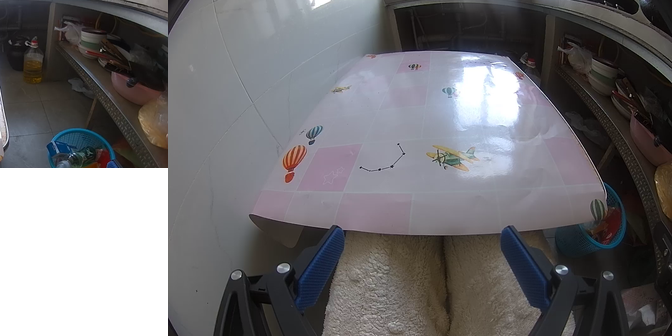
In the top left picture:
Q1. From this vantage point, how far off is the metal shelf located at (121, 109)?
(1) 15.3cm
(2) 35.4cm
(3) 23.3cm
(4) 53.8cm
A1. 4

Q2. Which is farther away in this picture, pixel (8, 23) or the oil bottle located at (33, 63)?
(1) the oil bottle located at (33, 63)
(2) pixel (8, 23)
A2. 2

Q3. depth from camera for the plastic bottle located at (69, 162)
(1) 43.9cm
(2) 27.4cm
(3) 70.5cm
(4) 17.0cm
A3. 1

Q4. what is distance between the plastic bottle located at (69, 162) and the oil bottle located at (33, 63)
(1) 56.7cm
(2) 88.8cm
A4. 2

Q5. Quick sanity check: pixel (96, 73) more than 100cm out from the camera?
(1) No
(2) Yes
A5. 1

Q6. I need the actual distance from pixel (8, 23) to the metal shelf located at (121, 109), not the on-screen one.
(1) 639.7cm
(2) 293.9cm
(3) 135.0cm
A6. 3

